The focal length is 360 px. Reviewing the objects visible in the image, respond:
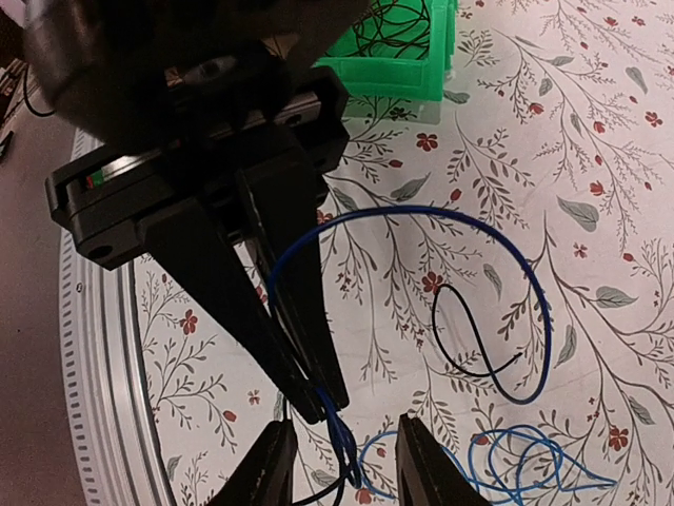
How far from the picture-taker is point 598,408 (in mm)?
165

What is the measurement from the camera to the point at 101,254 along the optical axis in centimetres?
8.9

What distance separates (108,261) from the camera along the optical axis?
0.096 m

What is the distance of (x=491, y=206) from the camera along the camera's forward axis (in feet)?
0.731

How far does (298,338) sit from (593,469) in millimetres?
208

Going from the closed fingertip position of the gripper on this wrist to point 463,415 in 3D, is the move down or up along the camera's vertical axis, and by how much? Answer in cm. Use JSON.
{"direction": "down", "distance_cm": 4.6}

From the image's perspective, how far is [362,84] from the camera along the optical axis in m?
0.241

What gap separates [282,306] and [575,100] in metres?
0.275

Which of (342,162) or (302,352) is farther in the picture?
(342,162)

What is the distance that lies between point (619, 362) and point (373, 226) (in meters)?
0.189

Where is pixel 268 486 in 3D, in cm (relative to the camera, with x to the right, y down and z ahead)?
(-1.6, 5.2, 6.7)

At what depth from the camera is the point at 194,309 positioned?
0.863ft

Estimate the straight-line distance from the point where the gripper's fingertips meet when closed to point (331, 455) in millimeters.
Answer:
135

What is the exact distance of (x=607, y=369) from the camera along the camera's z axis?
0.559ft

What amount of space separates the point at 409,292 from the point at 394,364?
0.046 meters

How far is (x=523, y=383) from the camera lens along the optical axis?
0.185 meters

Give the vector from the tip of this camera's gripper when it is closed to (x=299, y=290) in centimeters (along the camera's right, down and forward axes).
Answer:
(-1.2, -4.1, 0.5)

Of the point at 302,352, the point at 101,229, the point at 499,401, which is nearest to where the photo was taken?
the point at 101,229

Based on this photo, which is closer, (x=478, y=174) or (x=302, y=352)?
(x=302, y=352)

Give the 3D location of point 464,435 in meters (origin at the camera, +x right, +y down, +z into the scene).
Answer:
(0.075, 0.111, 0.186)

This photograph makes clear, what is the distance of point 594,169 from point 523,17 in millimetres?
173

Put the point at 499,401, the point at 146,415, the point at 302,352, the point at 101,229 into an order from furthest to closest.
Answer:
1. the point at 146,415
2. the point at 499,401
3. the point at 302,352
4. the point at 101,229

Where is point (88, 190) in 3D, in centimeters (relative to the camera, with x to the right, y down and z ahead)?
(-6.7, -1.6, 7.9)

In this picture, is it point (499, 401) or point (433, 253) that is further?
point (433, 253)

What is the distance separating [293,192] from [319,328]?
0.039 metres

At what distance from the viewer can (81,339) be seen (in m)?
0.292

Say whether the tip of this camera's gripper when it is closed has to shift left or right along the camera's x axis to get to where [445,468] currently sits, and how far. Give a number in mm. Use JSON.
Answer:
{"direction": "right", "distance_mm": 22}
